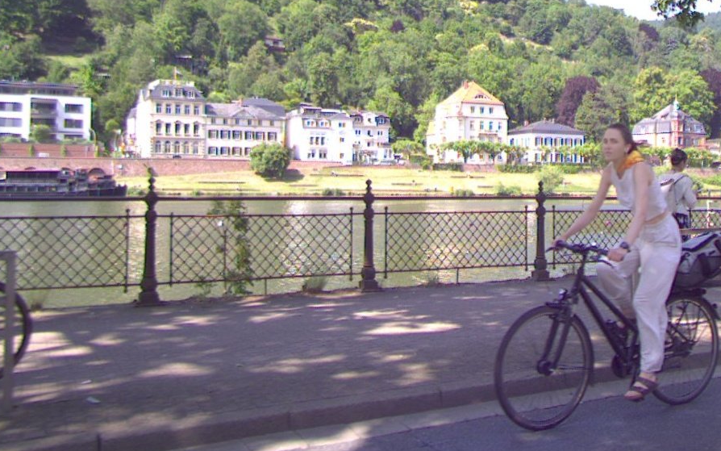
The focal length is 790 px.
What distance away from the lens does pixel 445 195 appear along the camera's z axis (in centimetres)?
1017

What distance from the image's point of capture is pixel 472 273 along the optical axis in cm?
987

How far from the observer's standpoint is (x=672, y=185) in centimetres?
479

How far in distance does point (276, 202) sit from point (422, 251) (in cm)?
197

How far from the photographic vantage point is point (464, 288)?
852 centimetres

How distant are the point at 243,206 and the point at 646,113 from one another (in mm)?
5462

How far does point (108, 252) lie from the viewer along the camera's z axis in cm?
879

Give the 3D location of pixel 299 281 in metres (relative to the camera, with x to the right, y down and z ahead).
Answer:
(-0.65, 0.60, 9.11)

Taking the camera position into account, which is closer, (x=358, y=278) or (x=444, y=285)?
(x=444, y=285)

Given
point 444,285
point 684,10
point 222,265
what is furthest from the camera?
point 684,10

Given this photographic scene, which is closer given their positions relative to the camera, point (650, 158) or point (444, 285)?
point (650, 158)

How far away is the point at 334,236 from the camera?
9691mm

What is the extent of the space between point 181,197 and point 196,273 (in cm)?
86

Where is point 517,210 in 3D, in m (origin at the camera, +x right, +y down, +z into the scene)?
(2.08, -0.19, 10.44)

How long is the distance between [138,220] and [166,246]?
391mm

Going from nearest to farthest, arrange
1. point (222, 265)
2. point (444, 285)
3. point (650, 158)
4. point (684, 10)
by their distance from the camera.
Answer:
point (650, 158) → point (444, 285) → point (222, 265) → point (684, 10)

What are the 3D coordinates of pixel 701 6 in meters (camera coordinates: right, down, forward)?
(6.49, -4.02, 14.24)

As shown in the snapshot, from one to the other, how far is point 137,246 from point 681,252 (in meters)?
5.91

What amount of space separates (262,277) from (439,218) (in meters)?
2.32

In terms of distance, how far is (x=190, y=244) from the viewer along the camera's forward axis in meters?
9.15

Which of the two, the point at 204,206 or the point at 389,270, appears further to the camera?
the point at 389,270

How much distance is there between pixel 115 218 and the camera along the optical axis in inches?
347

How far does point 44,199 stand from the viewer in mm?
8490
